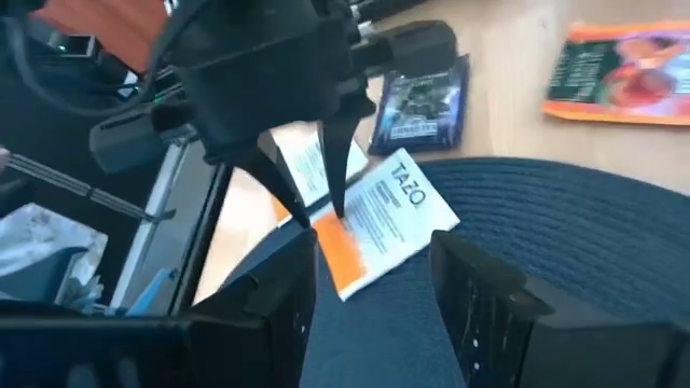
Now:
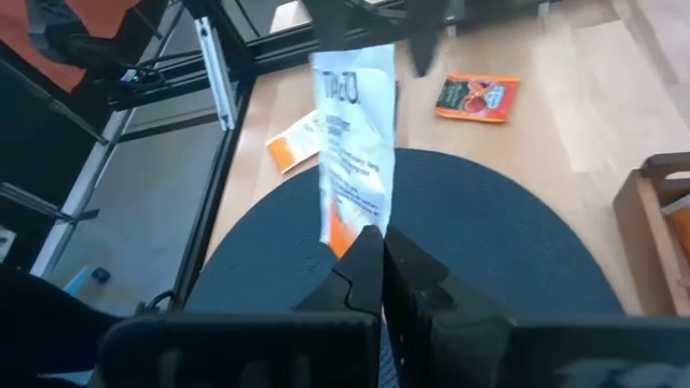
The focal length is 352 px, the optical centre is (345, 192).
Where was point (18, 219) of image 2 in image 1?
[110, 221]
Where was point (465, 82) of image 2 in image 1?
[610, 42]
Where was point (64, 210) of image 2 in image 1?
[147, 211]
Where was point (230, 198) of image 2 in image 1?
[215, 261]
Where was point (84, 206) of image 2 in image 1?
[164, 206]
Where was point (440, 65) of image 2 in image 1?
[549, 10]
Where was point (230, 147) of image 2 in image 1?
[223, 177]
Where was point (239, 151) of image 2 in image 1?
[235, 184]
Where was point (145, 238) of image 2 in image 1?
hidden
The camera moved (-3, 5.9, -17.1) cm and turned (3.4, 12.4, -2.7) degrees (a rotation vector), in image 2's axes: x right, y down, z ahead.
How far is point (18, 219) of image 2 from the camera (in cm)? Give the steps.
Same point in image 1: (110, 221)
Lens distortion: small
Without the rotation = (110, 221) rotated by (-3.4, -12.4, 2.7) degrees = (-25, 235)
Disparity in x = -25 − 18 = -43 px
Pixels from centre = -25 − 345 = -370 px
Depth = (focal length × move right − pixels from centre × move ahead) ÷ disparity = (352 × (-3) − (-370) × (-17.1)) ÷ (-43) = (-1056 − 6327) ÷ (-43) = -7383 ÷ (-43) = 171.7 cm
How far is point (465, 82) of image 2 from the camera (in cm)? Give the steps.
Same point in image 1: (610, 42)
Lens distortion: small
Without the rotation = (610, 42) rotated by (-3.4, -12.4, 2.7) degrees = (507, 92)
Disparity in x = 507 − 465 = 42 px
Pixels from centre = 507 − 345 = 162 px
Depth = (focal length × move right − pixels from centre × move ahead) ÷ disparity = (352 × (-3) − 162 × (-17.1)) ÷ 42 = (-1056 − (-2770.2)) ÷ 42 = 1714.2 ÷ 42 = 40.8 cm
